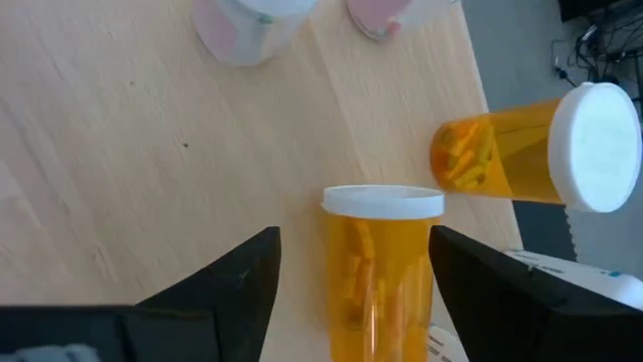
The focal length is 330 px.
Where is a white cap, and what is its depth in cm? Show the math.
Pixel: (595, 131)
Opposite edges: (594, 84), (594, 211)
Size in the image = 211 − 84 = 127 px
Real size ≈ 4.3 cm
Depth = focal length × real size ÷ size in the image = 330 × 4.3 ÷ 127 = 11.2 cm
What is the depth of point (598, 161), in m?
0.109
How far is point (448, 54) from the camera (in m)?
0.166
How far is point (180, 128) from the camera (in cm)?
11.5
